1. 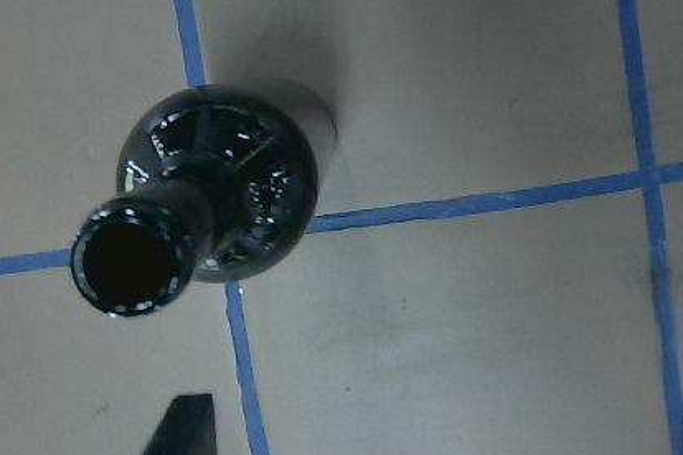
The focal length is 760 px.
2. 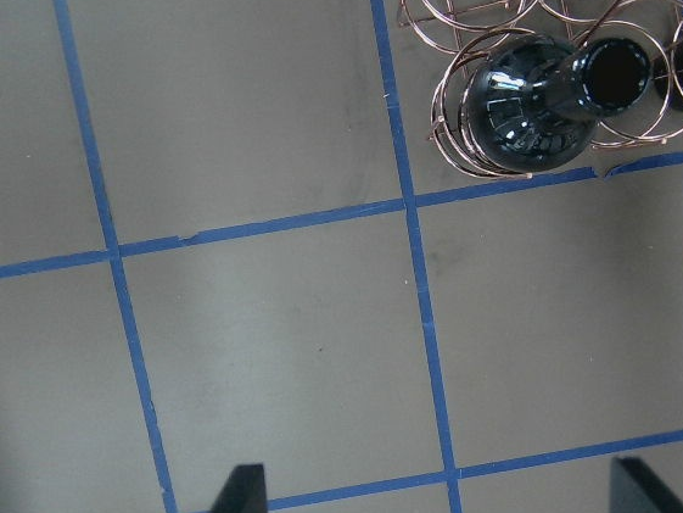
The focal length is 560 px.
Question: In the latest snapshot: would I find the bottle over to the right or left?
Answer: Right

